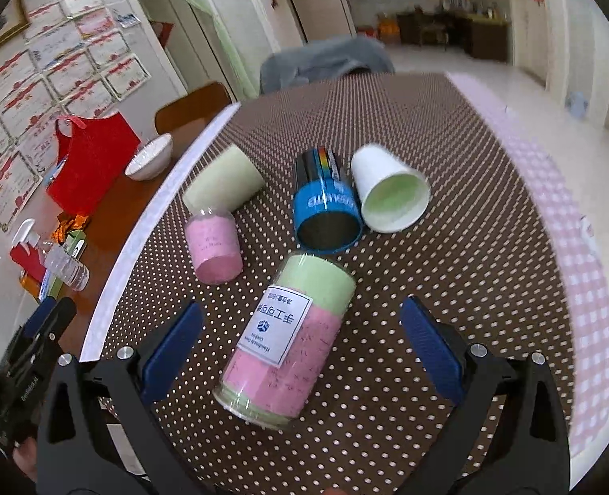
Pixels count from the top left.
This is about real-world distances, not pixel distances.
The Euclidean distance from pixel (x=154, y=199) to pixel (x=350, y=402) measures 0.517 m.
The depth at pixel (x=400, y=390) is 0.166 m.
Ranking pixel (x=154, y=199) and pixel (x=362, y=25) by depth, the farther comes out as pixel (x=362, y=25).
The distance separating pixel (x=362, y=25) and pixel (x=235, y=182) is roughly 4.838 m.
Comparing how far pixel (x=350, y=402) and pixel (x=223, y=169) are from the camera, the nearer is pixel (x=350, y=402).
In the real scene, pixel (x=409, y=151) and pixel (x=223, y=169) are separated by 0.261 m, point to point.
